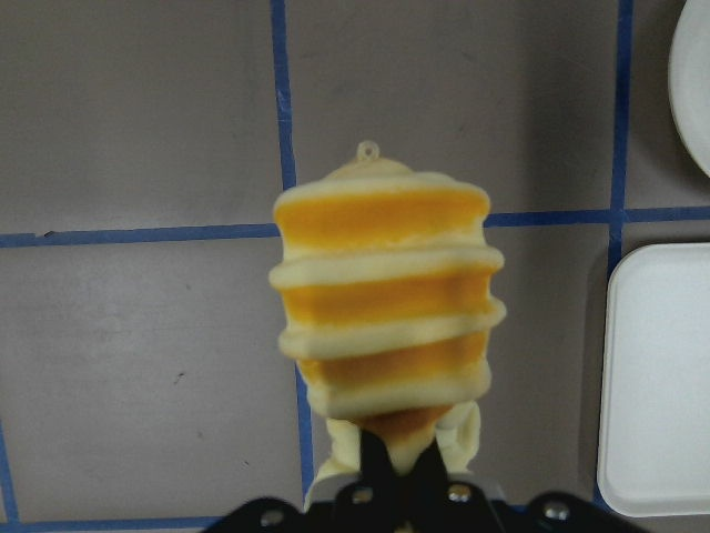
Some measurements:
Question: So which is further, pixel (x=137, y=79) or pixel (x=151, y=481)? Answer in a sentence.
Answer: Pixel (x=151, y=481) is the more distant one.

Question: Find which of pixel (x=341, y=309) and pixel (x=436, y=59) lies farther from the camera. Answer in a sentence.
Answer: My answer is pixel (x=436, y=59).

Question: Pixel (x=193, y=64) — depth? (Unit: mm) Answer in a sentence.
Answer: That's 355 millimeters.

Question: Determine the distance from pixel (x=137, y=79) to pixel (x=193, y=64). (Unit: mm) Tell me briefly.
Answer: Estimated: 41 millimeters.

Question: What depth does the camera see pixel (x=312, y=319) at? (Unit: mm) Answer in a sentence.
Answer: The camera is 124 millimeters from pixel (x=312, y=319).

